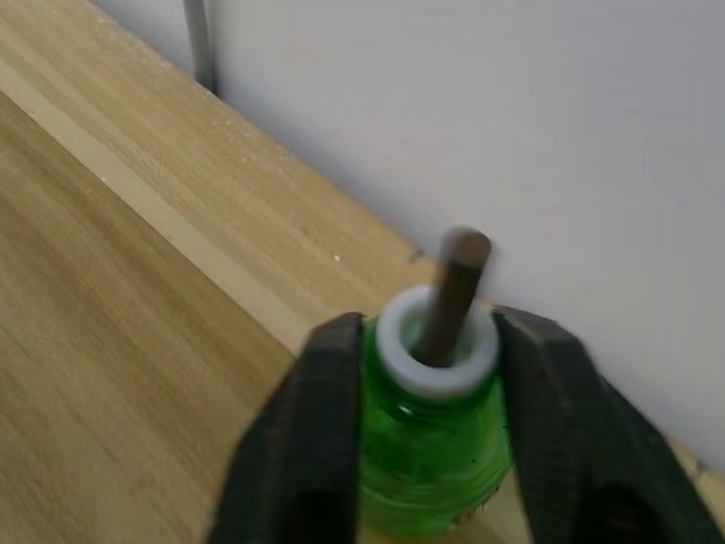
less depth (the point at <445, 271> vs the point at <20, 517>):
The point at <445, 271>
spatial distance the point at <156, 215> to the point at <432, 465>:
11.2 centimetres
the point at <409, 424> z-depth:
9.1 centimetres
